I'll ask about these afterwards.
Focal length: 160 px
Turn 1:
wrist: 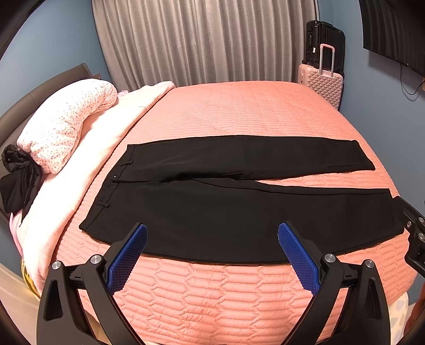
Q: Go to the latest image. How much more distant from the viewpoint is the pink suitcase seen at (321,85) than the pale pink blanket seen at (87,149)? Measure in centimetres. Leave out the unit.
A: 50.6
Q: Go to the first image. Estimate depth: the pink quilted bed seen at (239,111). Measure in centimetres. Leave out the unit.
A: 72.8
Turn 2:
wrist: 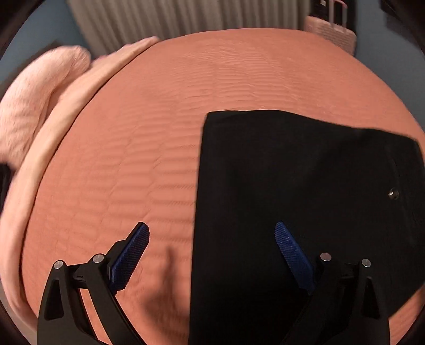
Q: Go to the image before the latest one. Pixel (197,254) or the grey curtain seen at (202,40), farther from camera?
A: grey curtain seen at (202,40)
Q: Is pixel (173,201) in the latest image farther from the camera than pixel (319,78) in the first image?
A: No.
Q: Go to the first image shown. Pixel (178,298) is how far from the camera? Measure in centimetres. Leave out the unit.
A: 24.5
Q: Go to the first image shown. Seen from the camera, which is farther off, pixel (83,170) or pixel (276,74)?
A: pixel (276,74)
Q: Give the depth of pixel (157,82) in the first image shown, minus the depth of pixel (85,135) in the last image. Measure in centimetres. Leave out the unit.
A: 127.9
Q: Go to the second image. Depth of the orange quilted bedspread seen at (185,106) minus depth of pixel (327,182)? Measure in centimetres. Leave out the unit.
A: 12.7
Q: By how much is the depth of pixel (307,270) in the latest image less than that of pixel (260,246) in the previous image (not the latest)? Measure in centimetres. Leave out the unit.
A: 22.5
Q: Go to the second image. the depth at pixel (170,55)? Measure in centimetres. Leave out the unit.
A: 50.6
